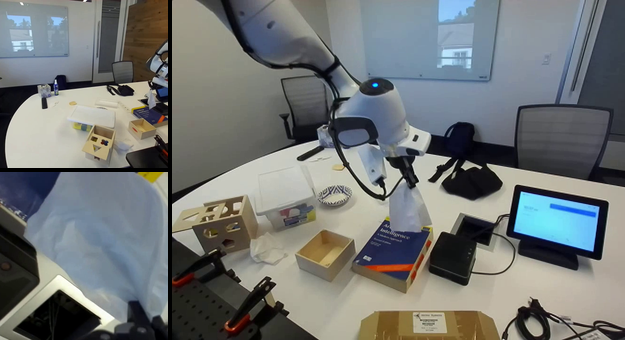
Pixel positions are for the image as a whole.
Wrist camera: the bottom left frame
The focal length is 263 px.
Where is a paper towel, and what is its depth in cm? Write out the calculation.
Location: (108, 231)
Edge pixels: (75, 283), (155, 188)
Size in the image = √((155 − 75)² + (283 − 188)²) = 124 px
Physical size ≈ 7.2 cm
Distance = focal length × physical size ÷ size in the image = 263 × 7.2 ÷ 124 = 15.3 cm
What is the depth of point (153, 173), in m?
0.310
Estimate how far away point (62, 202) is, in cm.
15.8
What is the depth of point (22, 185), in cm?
27.9
